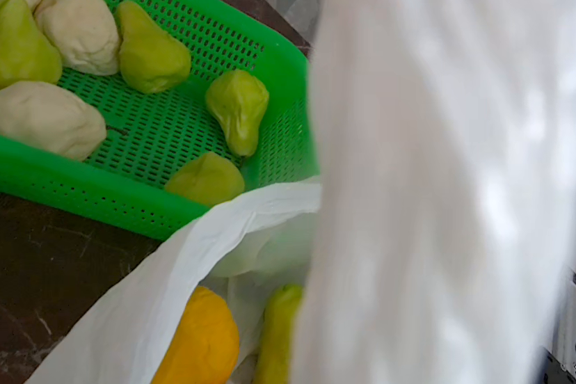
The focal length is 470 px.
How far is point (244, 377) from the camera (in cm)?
38.3
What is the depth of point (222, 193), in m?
0.402
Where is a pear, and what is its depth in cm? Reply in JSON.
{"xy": [152, 53], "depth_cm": 46.2}
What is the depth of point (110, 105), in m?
0.471
